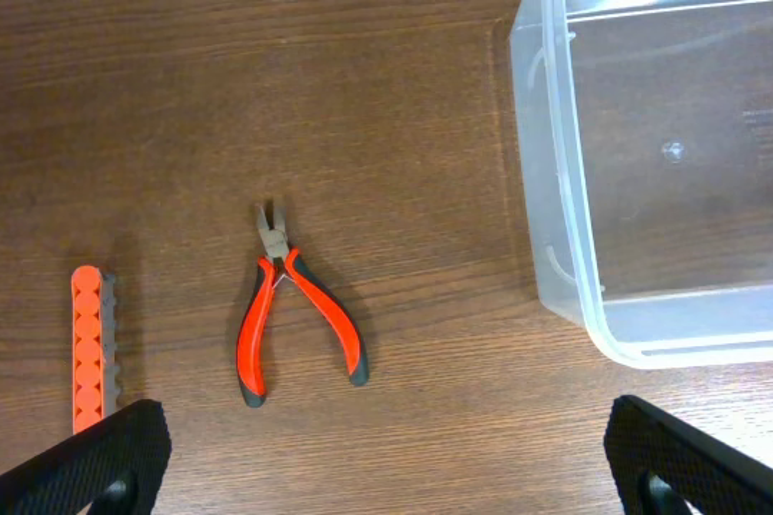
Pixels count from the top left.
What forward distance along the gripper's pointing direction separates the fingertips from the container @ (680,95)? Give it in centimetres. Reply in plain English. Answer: 20.6cm along the approach axis.
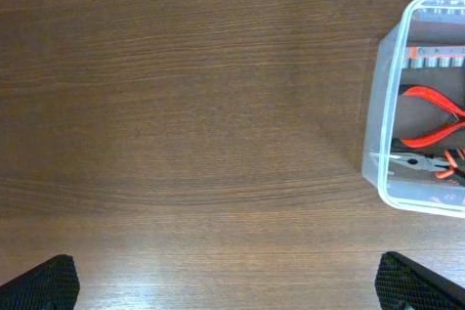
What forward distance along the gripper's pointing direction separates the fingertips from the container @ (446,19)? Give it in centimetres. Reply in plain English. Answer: 26.8cm along the approach axis.
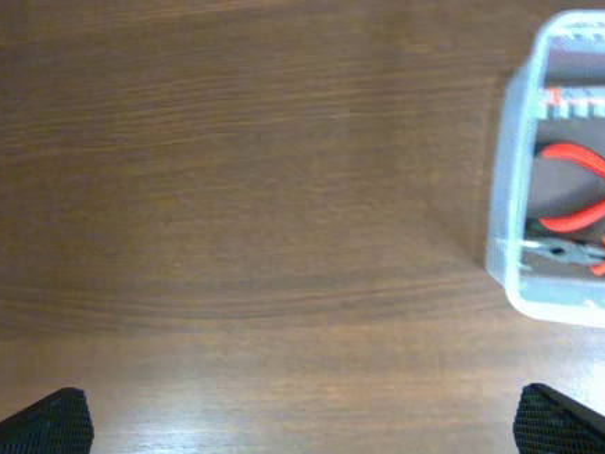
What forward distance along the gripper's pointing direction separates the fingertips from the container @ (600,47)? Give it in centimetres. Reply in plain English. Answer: 28.5cm along the approach axis.
